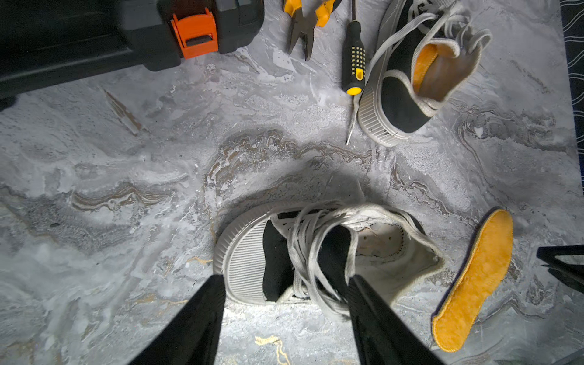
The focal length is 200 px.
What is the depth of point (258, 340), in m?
0.230
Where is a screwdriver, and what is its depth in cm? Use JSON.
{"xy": [353, 50], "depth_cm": 26.2}
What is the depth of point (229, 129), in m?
0.236
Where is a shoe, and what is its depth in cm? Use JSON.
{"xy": [290, 250], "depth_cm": 17.7}
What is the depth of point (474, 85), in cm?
35.3
